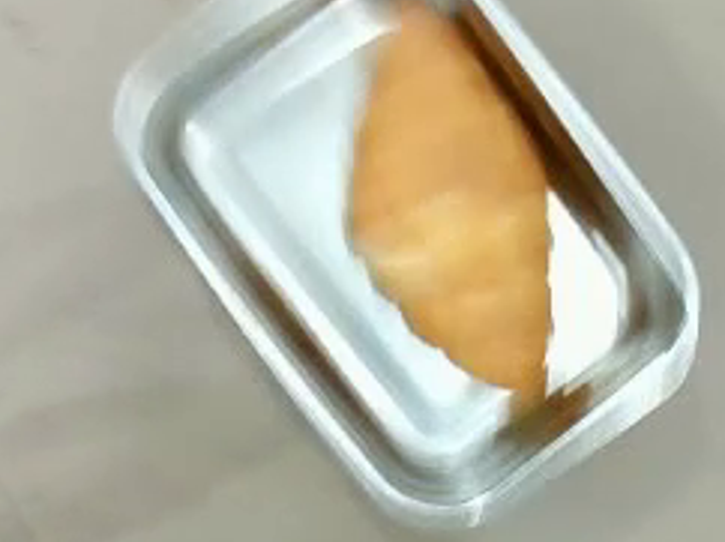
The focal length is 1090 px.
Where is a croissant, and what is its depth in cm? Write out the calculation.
Position in the image: (450, 184)
Endpoints: (450, 22), (450, 357)
Size in pixels = 357 - 22 = 335 px
Real size ≈ 11.6 cm
Distance = focal length × real size / size in pixels = 1090 × 11.6 / 335 = 37.7 cm
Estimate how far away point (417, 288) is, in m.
0.367
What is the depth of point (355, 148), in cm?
37.4
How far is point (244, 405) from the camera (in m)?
0.402
